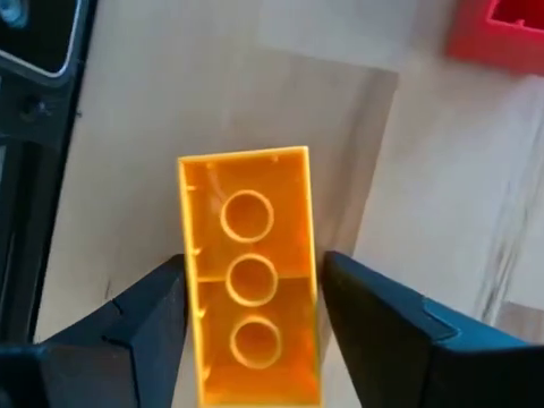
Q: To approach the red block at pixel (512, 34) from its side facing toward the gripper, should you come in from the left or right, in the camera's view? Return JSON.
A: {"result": "left"}
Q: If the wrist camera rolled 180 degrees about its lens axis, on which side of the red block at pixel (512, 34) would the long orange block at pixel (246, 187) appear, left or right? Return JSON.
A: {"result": "right"}
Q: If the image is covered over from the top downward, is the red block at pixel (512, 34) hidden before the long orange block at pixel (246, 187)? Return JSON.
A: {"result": "yes"}
